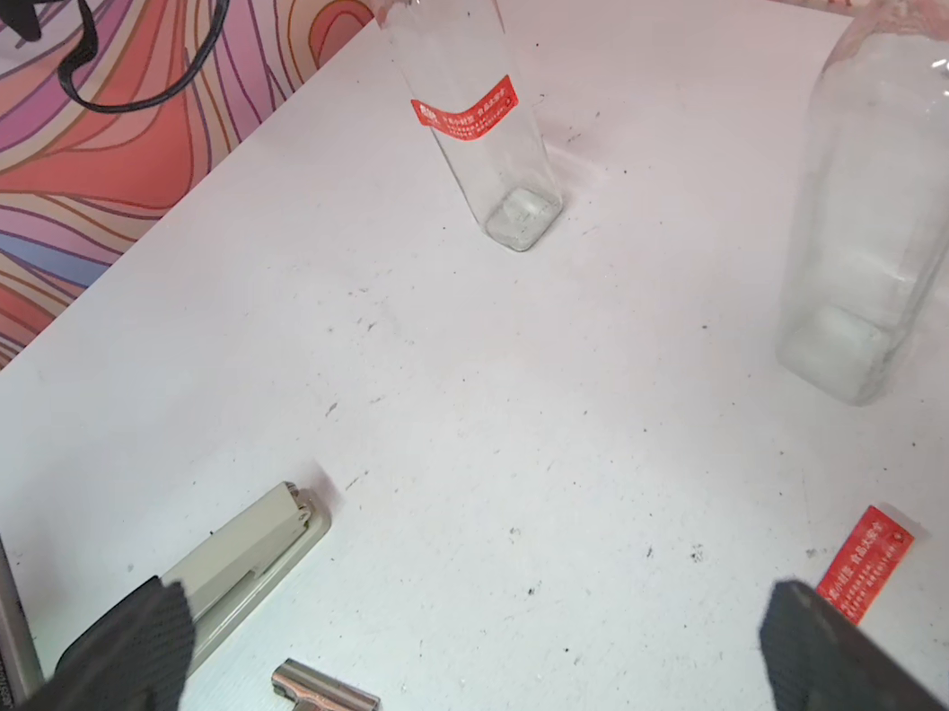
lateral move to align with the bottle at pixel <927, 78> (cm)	14 to the right
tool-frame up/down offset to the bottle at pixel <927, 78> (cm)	5 up
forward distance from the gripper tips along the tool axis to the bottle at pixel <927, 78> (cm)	13
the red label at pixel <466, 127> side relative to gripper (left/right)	left
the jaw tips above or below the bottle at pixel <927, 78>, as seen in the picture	below
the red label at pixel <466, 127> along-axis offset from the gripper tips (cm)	32
